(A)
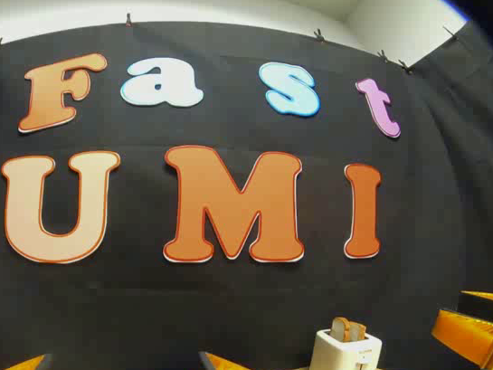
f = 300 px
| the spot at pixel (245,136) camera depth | 74.9 centimeters |
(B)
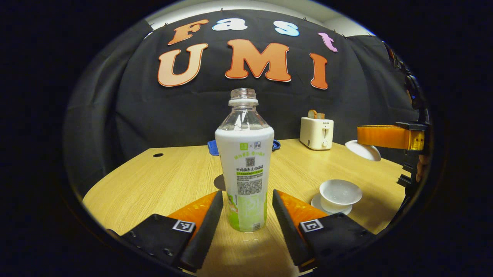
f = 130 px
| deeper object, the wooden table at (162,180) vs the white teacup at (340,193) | the wooden table |
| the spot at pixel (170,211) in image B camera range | 15.9 centimeters |
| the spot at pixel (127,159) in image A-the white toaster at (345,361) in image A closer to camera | the white toaster at (345,361) in image A |
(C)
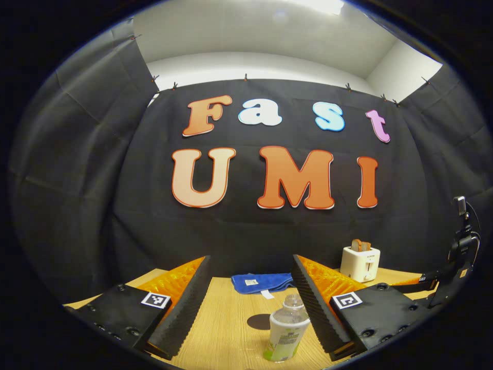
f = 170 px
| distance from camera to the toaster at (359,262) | 44.2 centimeters |
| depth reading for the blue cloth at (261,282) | 52.3 centimeters |
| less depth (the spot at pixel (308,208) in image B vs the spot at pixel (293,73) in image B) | the spot at pixel (308,208) in image B |
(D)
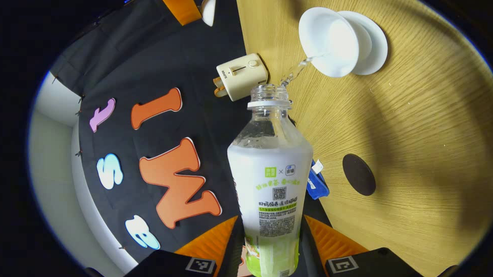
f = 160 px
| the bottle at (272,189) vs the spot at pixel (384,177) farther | the spot at pixel (384,177) |
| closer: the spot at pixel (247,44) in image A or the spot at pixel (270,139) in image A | the spot at pixel (270,139) in image A |
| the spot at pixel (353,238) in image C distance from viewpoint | 60.8 centimeters |
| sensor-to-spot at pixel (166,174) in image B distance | 29.2 centimeters |
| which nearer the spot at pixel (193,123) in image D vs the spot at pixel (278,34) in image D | the spot at pixel (278,34) in image D |
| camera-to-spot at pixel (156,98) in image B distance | 48.3 centimeters |
